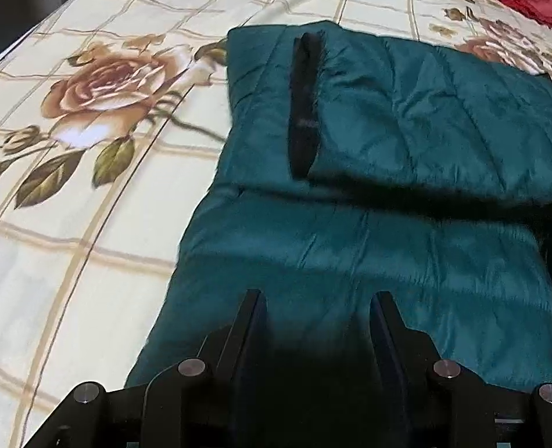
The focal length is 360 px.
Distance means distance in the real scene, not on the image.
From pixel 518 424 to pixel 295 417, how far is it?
3.67 inches

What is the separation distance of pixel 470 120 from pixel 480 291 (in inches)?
3.89

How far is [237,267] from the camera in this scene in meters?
0.171

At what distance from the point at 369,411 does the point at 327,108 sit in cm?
14.6

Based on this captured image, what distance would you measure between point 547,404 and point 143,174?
25.6 centimetres

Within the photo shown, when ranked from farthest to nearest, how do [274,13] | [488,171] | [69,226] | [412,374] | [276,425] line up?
[274,13] → [69,226] → [488,171] → [276,425] → [412,374]

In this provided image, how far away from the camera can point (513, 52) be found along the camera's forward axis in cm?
42.1

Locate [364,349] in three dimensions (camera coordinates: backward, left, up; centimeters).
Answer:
(-14.7, -3.8, -5.5)

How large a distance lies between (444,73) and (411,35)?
0.261 meters

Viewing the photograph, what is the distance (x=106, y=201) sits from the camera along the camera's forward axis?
229 mm

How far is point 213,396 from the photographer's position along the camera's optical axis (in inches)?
2.88

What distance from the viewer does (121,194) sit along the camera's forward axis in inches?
9.12

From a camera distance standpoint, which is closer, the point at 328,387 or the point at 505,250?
the point at 328,387

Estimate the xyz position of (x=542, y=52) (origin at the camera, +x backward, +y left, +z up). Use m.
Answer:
(-0.449, -0.466, 0.309)

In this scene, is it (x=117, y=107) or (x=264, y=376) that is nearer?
(x=264, y=376)

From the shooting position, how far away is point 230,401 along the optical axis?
72 millimetres

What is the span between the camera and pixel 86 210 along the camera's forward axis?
22.5 centimetres

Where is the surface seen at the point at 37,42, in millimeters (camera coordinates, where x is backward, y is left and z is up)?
(-383, 354, 256)

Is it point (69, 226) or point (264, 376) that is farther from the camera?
point (69, 226)

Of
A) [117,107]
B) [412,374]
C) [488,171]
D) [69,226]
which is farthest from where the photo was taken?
[117,107]

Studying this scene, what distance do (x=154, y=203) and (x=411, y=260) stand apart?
16.3 cm

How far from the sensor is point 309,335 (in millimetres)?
151

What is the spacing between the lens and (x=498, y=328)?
148 mm
